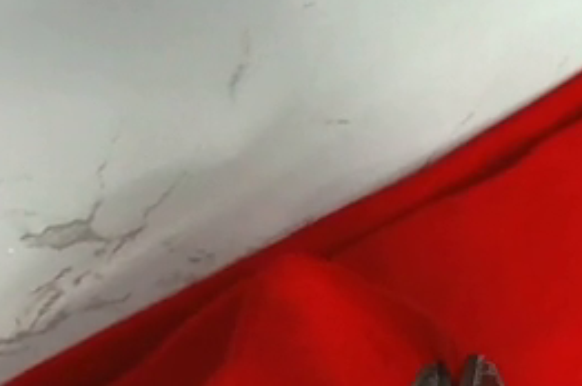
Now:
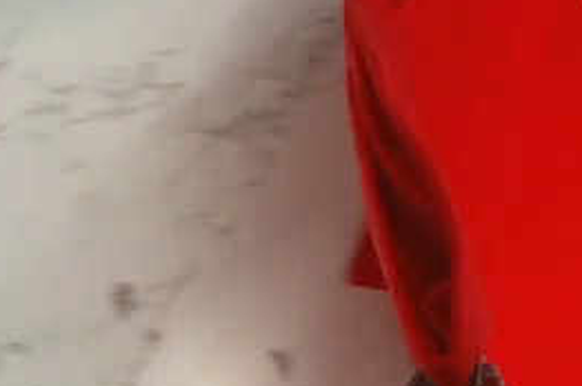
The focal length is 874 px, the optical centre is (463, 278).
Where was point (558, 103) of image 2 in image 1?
out of view
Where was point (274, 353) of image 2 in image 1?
out of view
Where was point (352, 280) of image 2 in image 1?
out of view
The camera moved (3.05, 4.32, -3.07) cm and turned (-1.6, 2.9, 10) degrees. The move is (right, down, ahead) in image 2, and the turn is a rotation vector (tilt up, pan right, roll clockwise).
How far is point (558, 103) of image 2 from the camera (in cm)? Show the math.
Same point in image 1: out of view, so can't triangulate
Depth: about 32.5 cm
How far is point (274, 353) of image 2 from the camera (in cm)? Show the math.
Same point in image 1: out of view, so can't triangulate
Depth: about 27.1 cm
